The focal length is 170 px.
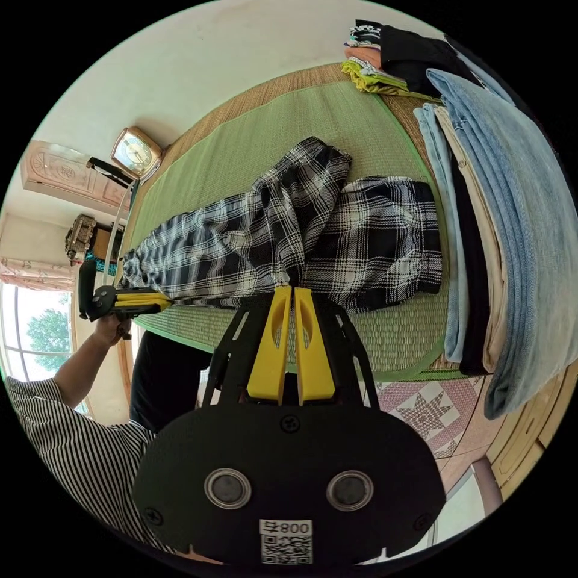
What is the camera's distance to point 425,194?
137 mm

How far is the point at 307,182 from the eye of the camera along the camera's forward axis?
197 millimetres

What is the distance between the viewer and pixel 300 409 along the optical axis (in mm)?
48

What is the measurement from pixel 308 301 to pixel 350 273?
4.02 inches

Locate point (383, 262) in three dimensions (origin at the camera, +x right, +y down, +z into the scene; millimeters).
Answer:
(100, -35, 167)

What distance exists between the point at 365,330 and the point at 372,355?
3.0 cm

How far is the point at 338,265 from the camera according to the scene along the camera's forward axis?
7.52 inches

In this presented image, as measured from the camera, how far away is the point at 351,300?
0.179 meters

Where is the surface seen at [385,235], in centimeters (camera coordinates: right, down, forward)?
(10.7, -6.7, 16.8)

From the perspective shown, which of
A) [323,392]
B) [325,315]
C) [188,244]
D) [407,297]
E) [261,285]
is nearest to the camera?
[323,392]

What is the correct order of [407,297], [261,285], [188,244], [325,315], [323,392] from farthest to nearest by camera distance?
[188,244] > [261,285] > [407,297] > [325,315] > [323,392]

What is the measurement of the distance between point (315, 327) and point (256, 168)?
1.094 feet

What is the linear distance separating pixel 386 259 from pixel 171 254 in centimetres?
43.8

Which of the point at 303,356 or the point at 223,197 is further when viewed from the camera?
the point at 223,197

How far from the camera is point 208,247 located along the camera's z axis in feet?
0.932

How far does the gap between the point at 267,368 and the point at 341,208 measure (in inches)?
7.96

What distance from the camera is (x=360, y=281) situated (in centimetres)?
17.7

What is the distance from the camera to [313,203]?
0.193 meters

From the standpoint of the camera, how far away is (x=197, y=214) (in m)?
0.316

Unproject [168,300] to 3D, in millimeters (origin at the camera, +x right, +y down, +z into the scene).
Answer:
(-255, 12, 296)

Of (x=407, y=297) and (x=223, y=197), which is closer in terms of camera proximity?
(x=407, y=297)

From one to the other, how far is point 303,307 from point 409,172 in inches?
9.59

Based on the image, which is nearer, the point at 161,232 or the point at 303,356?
the point at 303,356
